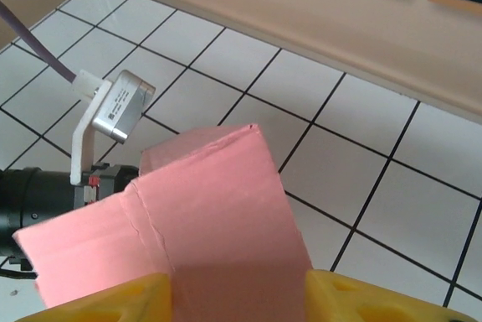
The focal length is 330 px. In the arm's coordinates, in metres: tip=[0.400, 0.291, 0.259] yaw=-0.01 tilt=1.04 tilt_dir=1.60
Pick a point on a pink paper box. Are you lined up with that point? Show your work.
Pink paper box: at (204, 218)
Going straight down, the gripper lands at: (237, 293)
Offset right in the image ≈ -0.008 m
Offset up in the image ≈ 0.017 m
Image right, in the arm's axes = (cos(yaw), sin(yaw)) = (cos(-0.01), sin(-0.01)) = (1.000, -0.010)
Image up, in the arm's axes = (-sin(yaw), cos(yaw)) = (0.010, 1.000)
Move = offset right · image right + offset up · image up = -0.008 · (1.000, -0.010) + 0.017 · (0.010, 1.000) = (-0.008, 0.017) m
New position = tip + move = (0.400, 0.291) + (-0.008, 0.017) = (0.392, 0.308) m
Distance to move = √((-0.008)² + 0.017²) = 0.019 m
Lined up (within 0.02 m)? 0.019 < 0.02, so yes
